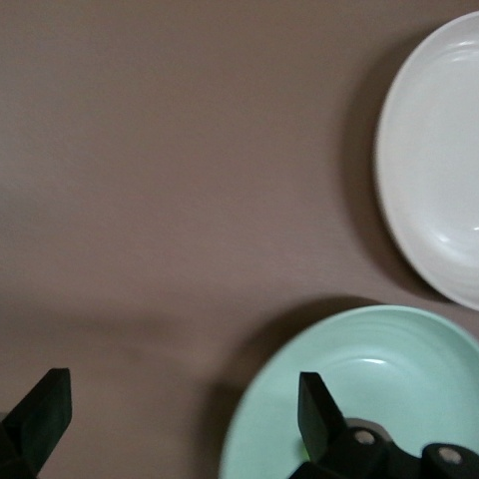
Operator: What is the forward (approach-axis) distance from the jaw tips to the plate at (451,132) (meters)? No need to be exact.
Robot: 0.12 m
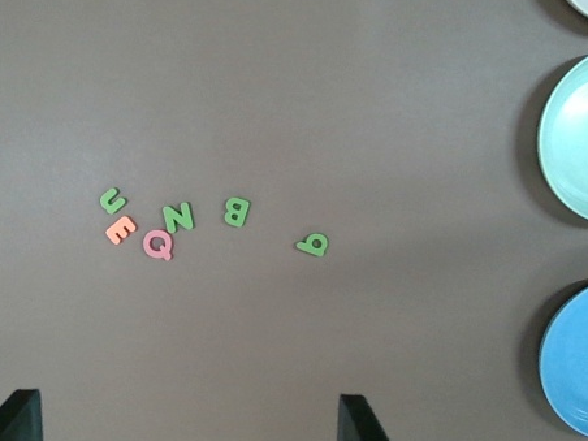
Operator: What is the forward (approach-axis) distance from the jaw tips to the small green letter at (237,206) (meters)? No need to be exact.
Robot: 0.42 m
